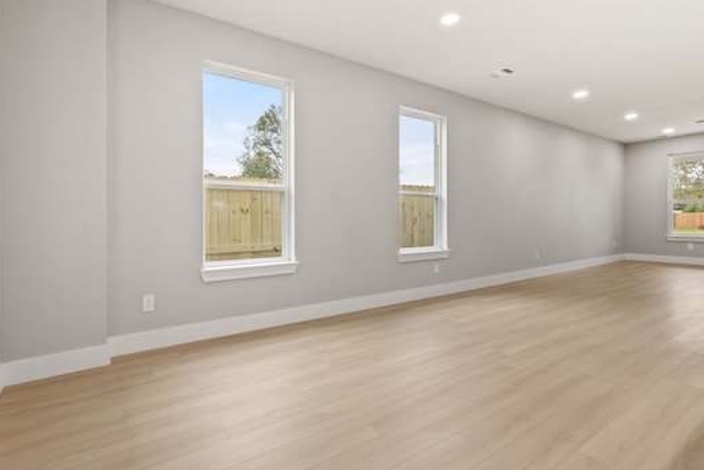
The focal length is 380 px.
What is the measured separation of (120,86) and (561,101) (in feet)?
19.0

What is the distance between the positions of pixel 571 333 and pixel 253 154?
3251 millimetres

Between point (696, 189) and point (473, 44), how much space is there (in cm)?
757

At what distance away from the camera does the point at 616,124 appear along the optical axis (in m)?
7.30

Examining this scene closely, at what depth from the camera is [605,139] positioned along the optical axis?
8559 mm

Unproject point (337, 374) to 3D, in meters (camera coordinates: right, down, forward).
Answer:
(-0.10, 0.90, 2.49)

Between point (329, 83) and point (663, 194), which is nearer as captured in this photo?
point (329, 83)

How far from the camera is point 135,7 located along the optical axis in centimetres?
266

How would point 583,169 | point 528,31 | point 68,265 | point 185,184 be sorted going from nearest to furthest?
1. point 68,265
2. point 185,184
3. point 528,31
4. point 583,169

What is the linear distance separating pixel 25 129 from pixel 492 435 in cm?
313

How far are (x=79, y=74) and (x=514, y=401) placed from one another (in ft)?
11.0

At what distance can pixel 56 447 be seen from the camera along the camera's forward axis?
5.23ft

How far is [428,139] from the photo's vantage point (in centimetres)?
502

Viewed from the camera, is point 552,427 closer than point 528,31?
Yes

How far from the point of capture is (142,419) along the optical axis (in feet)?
6.07

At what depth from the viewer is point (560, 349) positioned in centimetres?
308

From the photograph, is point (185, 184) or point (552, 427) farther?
point (185, 184)

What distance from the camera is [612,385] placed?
8.02ft

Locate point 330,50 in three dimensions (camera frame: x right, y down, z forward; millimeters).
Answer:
(-227, -1879, 3760)

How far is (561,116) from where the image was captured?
6618mm

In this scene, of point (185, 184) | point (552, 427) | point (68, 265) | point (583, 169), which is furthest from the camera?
point (583, 169)

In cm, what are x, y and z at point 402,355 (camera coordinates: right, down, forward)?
(36, 88, 287)

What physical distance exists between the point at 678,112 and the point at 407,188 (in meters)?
5.10
